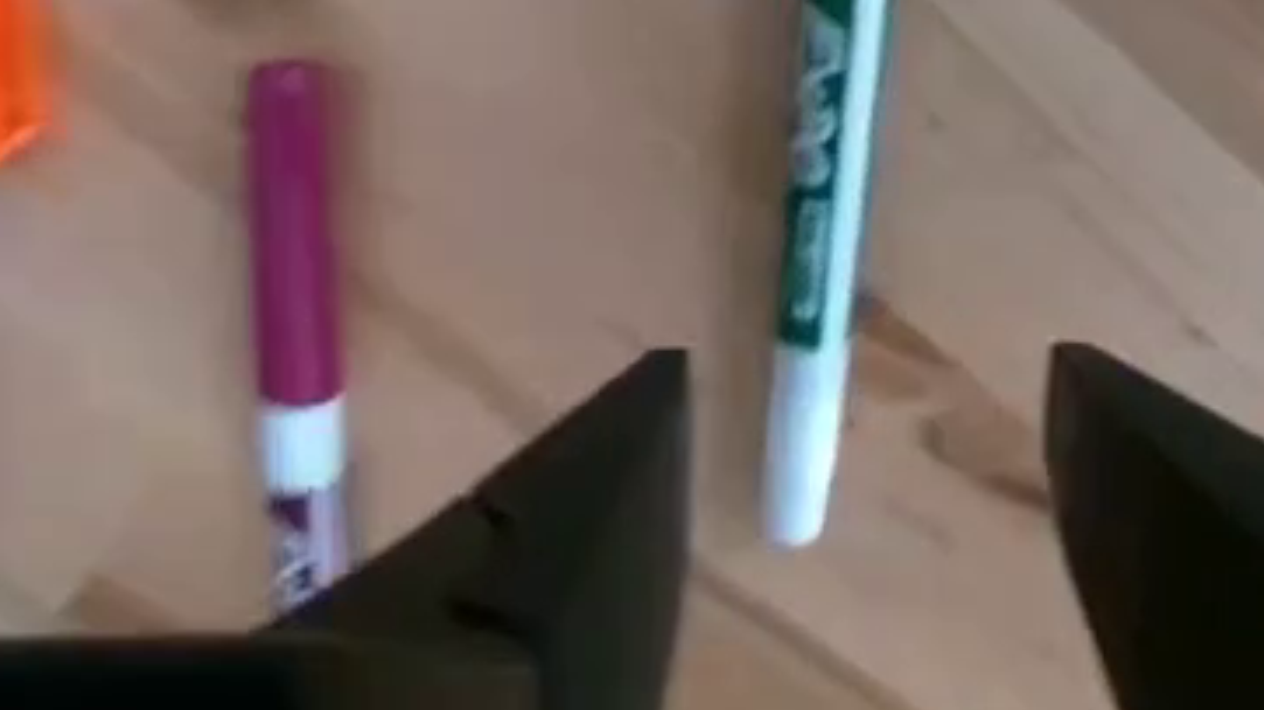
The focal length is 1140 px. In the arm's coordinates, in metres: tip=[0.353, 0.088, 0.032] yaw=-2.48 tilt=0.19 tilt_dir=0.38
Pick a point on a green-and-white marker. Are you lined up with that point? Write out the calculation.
Green-and-white marker: at (824, 197)
Going straight down, the gripper lands at: (913, 242)
Offset right in the picture ≈ -0.010 m
Offset up in the picture ≈ 0.008 m
Picture right, in the arm's axes = (cos(yaw), sin(yaw)) = (cos(-2.48), sin(-2.48)) = (-0.789, -0.614)
Picture up, in the arm's axes = (-sin(yaw), cos(yaw)) = (0.614, -0.789)
Move = offset right × picture right + offset up × picture up = -0.010 × (-0.789, -0.614) + 0.008 × (0.614, -0.789) = (0.013, 0.000) m
New position = tip + move = (0.353, 0.088) + (0.013, 0.000) = (0.366, 0.088) m
Length of the move = √(0.013² + 0.000²) = 0.013 m
Lined up (within 0.02 m)? 0.013 < 0.02, so yes
